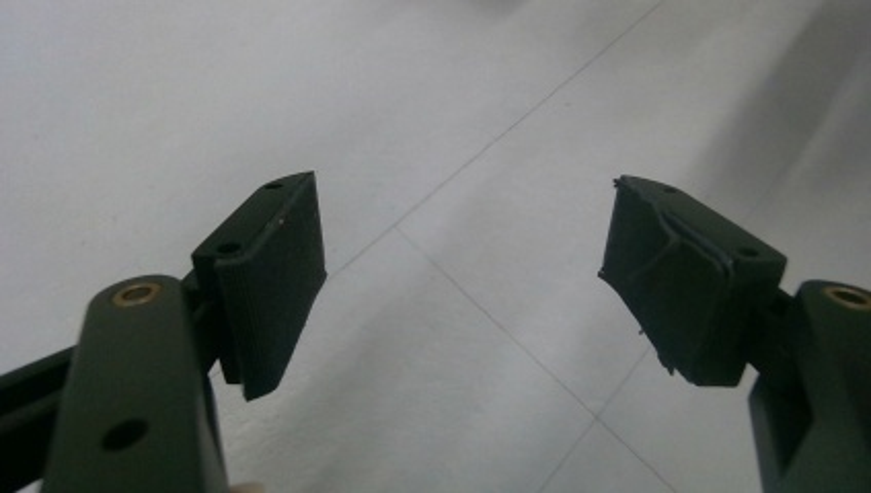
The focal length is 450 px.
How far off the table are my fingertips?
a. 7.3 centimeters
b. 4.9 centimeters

b.

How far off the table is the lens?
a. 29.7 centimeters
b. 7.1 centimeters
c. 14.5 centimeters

c.

